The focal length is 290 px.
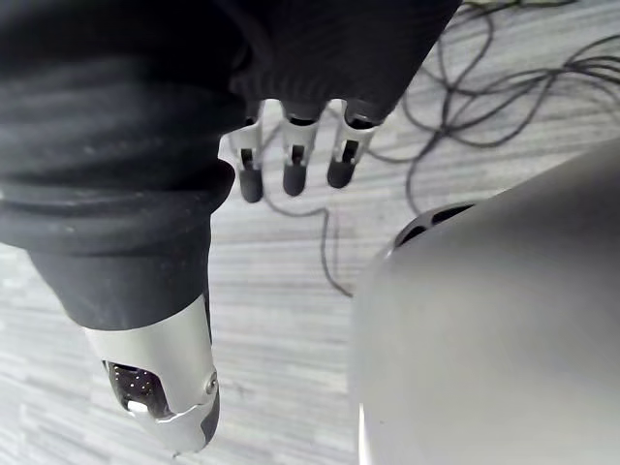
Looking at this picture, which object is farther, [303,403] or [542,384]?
[303,403]

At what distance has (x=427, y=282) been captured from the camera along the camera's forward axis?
0.104 meters

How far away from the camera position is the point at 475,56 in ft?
1.826

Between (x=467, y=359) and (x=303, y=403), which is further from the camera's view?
(x=303, y=403)

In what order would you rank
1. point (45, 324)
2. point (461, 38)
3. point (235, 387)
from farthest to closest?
point (45, 324)
point (235, 387)
point (461, 38)

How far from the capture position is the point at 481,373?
0.263 ft

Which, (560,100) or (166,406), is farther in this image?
(560,100)

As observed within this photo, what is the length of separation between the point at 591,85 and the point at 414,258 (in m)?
0.620

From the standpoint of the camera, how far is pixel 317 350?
25.44 inches

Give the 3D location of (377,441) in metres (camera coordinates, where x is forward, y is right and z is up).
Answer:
(0.102, 0.026, -0.070)

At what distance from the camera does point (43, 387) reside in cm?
113.5

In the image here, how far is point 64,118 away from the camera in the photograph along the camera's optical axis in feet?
0.127

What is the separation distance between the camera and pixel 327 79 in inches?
2.98

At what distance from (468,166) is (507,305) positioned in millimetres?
552

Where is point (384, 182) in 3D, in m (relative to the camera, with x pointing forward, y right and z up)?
(0.613, 0.171, 0.125)

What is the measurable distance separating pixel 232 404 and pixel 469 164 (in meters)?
0.758

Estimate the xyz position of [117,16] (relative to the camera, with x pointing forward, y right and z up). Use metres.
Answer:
(0.035, -0.023, 0.028)

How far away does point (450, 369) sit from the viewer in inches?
3.43

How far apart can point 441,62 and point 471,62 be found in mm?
54

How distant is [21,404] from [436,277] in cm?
178.8

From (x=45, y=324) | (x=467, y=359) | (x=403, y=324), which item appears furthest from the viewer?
(x=45, y=324)

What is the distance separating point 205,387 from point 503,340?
0.272 ft

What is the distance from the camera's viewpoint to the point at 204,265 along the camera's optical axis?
75mm
